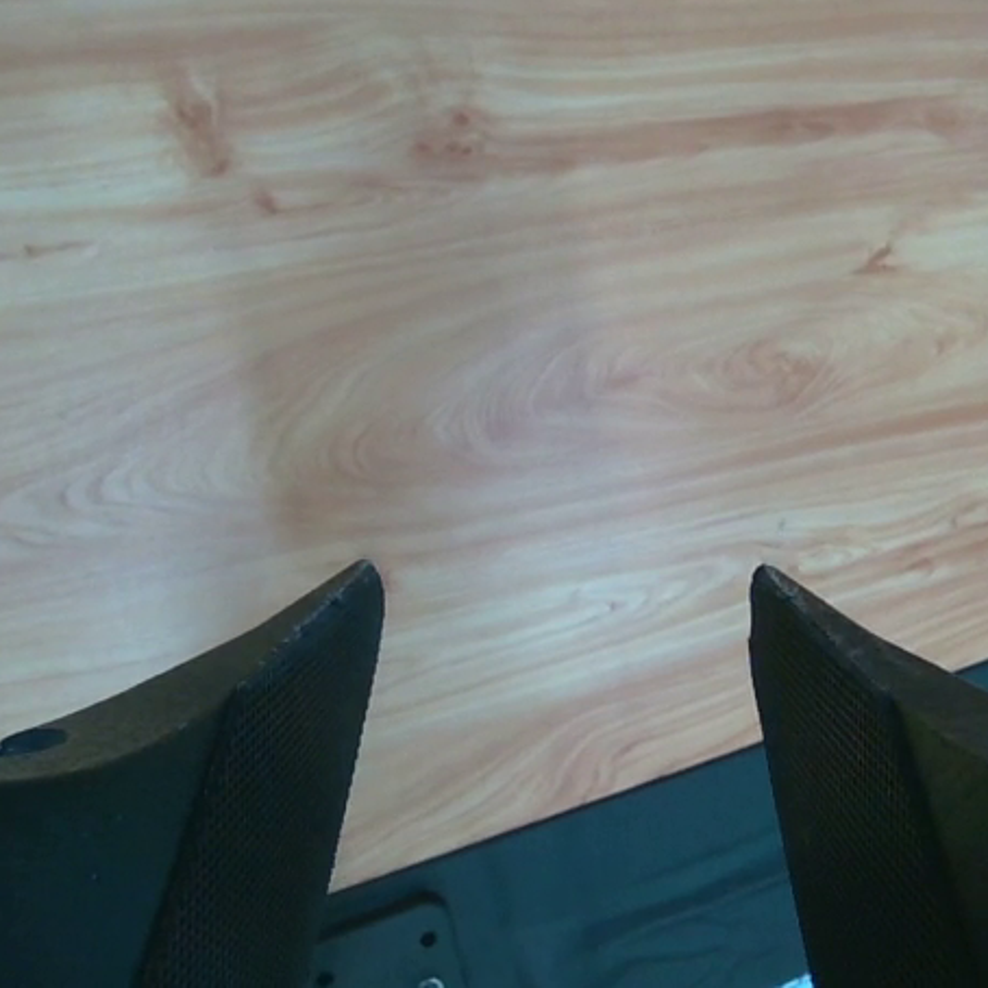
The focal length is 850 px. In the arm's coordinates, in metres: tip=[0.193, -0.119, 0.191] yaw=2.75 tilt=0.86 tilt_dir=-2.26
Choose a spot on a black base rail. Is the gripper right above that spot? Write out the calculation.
Black base rail: pixel (392, 947)
Going straight down, the gripper lands at: (412, 500)
Error right in the image ≈ -0.010 m
Error up in the image ≈ -0.176 m
Image right, in the arm's axes = (cos(yaw), sin(yaw)) = (cos(2.75), sin(2.75)) = (-0.924, 0.382)
Image up, in the arm's axes = (-sin(yaw), cos(yaw)) = (-0.382, -0.924)
Move = error right × image right + error up × image up = -0.010 × (-0.924, 0.382) + (-0.176) × (-0.382, -0.924) = (0.076, 0.159) m
New position = tip + move = (0.193, -0.119) + (0.076, 0.159) = (0.269, 0.040) m
Distance to move = √(0.076² + 0.159²) = 0.176 m
Lined up (within 0.02 m)? 0.176 ≥ 0.02, so no
